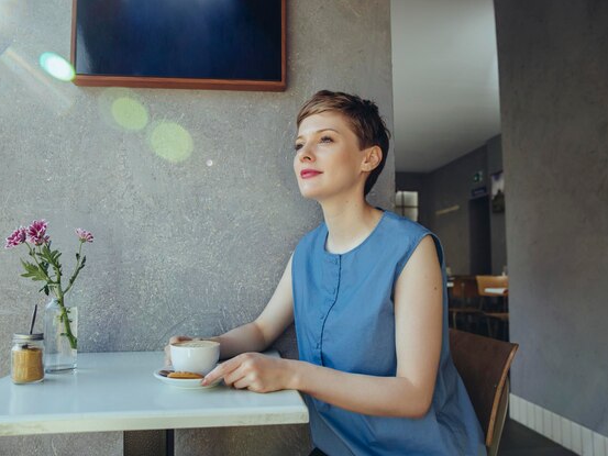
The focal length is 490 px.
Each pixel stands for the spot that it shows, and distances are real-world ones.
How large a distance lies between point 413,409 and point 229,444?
32.1 inches

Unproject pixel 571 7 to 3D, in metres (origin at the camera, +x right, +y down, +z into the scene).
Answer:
(1.70, -1.41, 3.13)

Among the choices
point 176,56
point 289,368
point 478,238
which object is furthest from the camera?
point 478,238

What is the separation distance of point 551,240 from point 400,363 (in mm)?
2700

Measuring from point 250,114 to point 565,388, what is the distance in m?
2.72

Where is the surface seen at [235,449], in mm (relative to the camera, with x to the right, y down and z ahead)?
(-220, 719, 1598)

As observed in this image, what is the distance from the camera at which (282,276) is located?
5.39 feet

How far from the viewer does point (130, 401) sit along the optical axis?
2.91ft

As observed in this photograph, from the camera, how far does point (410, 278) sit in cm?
112

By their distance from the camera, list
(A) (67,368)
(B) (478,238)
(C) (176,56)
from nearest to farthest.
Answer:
(A) (67,368), (C) (176,56), (B) (478,238)

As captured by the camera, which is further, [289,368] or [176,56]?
[176,56]

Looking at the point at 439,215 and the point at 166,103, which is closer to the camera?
the point at 166,103

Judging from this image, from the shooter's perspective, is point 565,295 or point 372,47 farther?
point 565,295

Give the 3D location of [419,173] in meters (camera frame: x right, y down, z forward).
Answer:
(3.04, -1.45, 12.95)

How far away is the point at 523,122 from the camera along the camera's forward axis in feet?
12.1

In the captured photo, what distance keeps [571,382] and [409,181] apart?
10148 mm

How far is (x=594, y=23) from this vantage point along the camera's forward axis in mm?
2918

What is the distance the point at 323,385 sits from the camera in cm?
99

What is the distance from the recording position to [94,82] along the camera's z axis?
158 centimetres

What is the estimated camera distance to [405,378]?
3.37 feet

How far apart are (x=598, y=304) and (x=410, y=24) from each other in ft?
9.75

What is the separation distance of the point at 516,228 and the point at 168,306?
2.99 meters

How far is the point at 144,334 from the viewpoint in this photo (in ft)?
5.22
